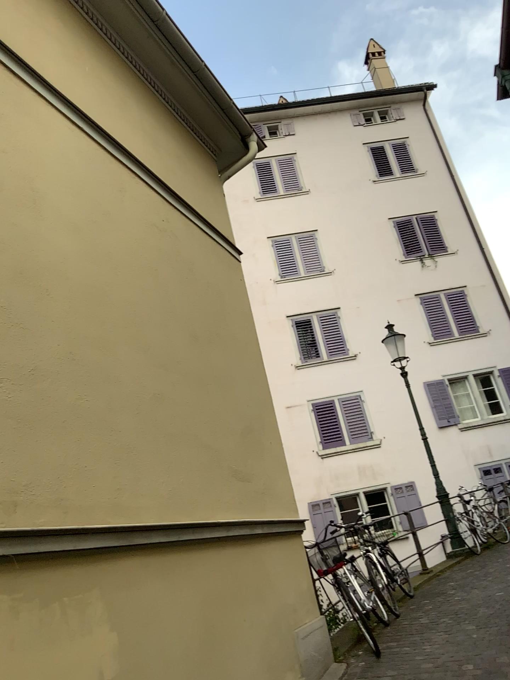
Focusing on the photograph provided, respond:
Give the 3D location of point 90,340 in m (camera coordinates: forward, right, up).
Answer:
(3.35, -0.98, -0.01)

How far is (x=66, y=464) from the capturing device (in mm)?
2809

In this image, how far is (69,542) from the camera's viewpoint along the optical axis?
2594 mm

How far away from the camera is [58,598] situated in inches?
97.4

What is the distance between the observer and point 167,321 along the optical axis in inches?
169

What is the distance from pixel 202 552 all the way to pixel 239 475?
0.98 meters

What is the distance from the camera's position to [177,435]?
3.87m

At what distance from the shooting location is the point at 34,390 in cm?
279

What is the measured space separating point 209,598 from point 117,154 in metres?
3.32

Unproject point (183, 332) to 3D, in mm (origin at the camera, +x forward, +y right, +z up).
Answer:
(4469, -572, 48)

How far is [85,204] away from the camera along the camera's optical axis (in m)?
3.79

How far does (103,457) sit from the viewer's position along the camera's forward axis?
3086 mm

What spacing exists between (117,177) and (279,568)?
3347 mm

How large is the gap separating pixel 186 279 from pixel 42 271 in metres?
1.84

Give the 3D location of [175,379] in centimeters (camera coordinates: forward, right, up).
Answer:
(409, -58, -30)

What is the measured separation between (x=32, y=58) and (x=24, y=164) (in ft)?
3.20

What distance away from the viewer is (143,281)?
4164mm

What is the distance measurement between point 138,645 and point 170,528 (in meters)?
0.66
